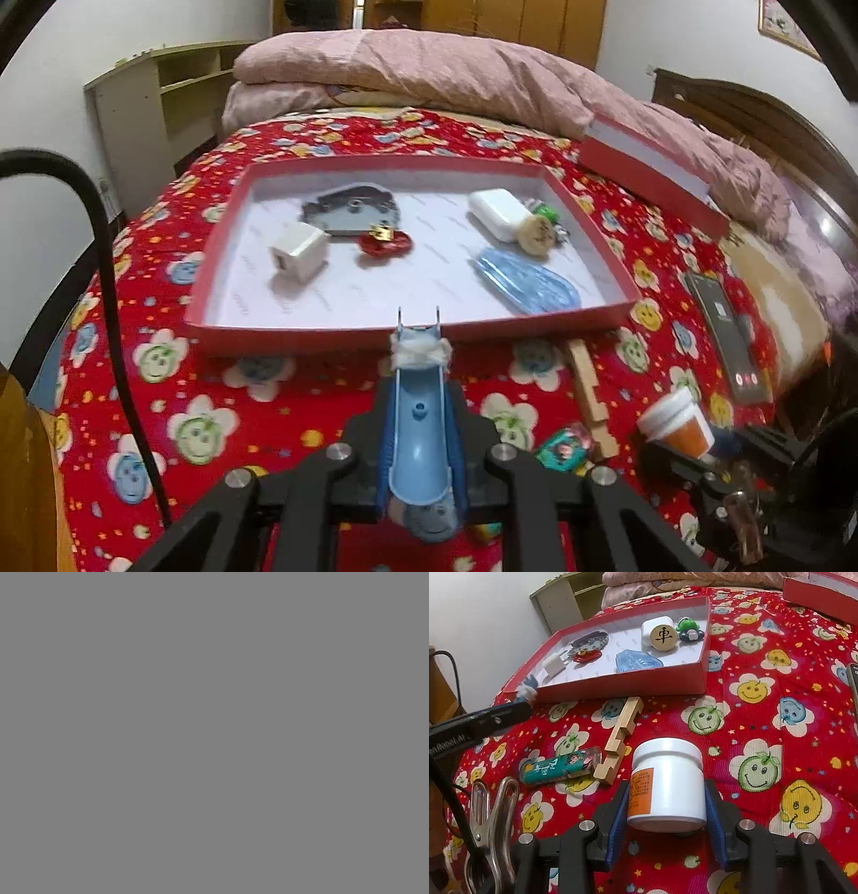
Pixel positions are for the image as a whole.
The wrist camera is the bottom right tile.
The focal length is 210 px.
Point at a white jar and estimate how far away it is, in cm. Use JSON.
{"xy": [668, 785], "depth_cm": 9.2}
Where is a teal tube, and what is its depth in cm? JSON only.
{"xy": [560, 769], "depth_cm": 14.8}
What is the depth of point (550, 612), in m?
1.18
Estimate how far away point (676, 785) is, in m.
0.09
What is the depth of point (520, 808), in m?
0.14
